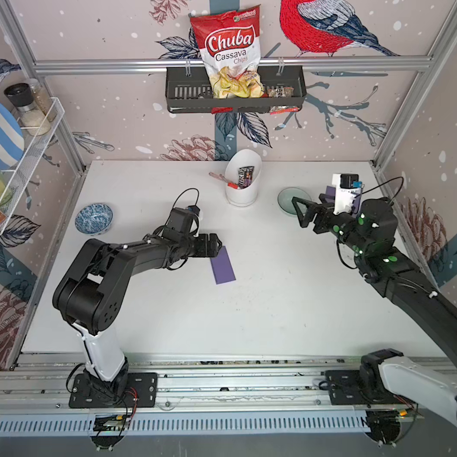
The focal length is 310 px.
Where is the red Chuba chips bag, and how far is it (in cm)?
(229, 42), 81.5 cm
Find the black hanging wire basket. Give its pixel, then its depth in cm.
(188, 89), 96.1 cm
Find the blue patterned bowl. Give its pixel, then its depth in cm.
(95, 219), 106.6 cm
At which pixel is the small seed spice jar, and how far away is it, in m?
(41, 96), 0.861 m
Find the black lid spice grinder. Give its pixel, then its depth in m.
(20, 96), 0.796 m
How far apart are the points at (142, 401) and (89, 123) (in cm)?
88.1
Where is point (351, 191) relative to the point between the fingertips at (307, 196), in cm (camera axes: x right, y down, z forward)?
6.3, -1.4, -11.4
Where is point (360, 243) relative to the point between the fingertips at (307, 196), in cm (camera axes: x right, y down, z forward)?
6.5, 9.2, -15.2
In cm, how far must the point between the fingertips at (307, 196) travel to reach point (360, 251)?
19.5
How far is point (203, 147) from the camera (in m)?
1.242
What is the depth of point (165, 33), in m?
0.910
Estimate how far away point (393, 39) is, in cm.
91.6
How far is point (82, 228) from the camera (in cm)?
102.5
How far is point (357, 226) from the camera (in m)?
0.636
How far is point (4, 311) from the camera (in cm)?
84.6
